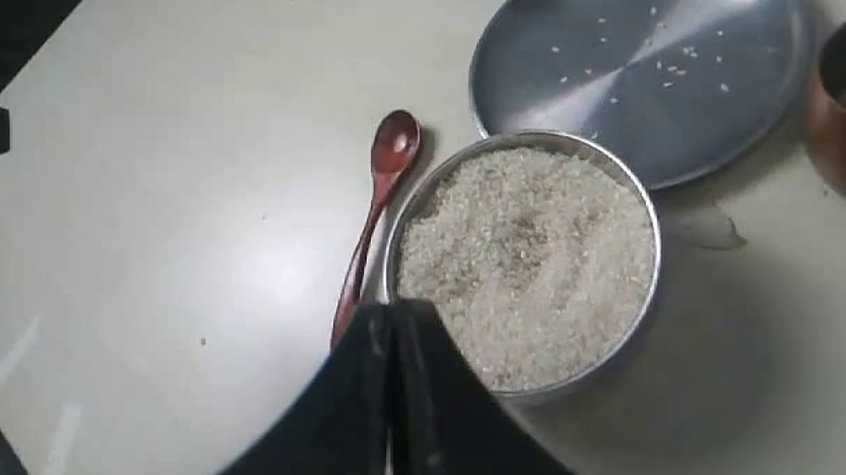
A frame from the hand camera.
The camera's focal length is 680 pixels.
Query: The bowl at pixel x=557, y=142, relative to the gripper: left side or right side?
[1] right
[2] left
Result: [1]
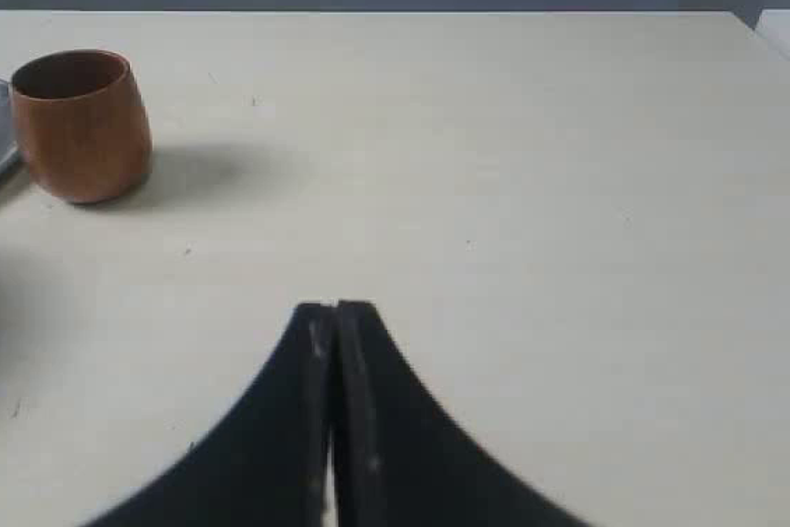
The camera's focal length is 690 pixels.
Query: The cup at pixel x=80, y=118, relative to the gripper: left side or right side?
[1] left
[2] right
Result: [1]
